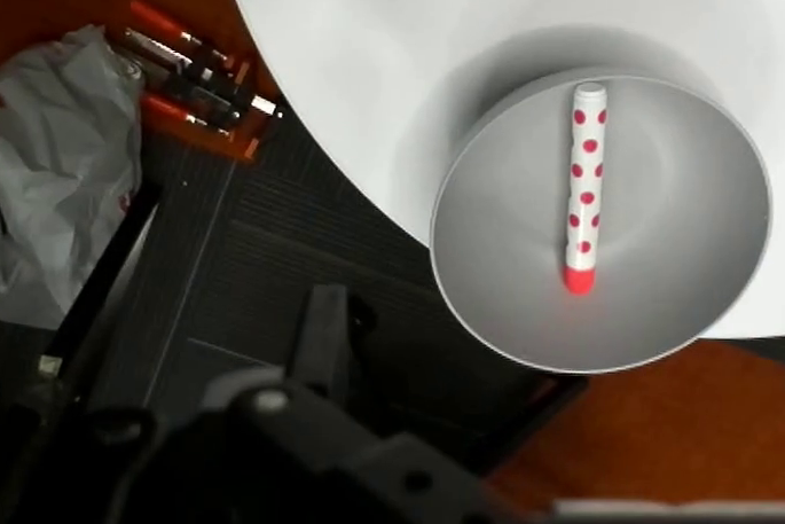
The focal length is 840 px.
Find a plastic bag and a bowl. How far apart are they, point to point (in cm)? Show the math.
Plastic bag: pixel (46, 157), depth ≈ 101.0 cm
Bowl: pixel (688, 195), depth ≈ 47.3 cm
Offset in the image plane ≈ 59.8 cm
Depth offset = 101.0 − 47.3 = 53.7 cm
Straight-line distance = √(offset in the image plane² + depth offset²) = √(59.8² + 53.7²) = 80.4 cm
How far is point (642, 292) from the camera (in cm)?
48.4
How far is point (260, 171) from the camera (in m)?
1.302
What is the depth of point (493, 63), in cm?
44.5
